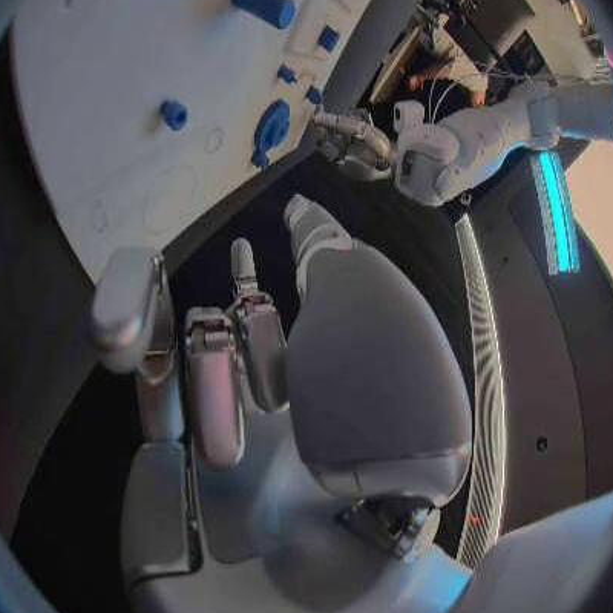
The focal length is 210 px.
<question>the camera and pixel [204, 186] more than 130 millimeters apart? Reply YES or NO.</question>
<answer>YES</answer>
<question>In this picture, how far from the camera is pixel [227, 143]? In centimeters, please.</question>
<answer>17.9 centimeters</answer>
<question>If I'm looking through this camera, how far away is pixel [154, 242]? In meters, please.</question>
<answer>0.168 meters</answer>
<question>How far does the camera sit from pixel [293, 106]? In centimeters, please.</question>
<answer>24.3 centimeters</answer>
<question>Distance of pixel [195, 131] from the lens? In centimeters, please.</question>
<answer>12.8 centimeters</answer>
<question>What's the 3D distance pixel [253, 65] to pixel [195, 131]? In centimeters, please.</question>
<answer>7.2 centimeters</answer>
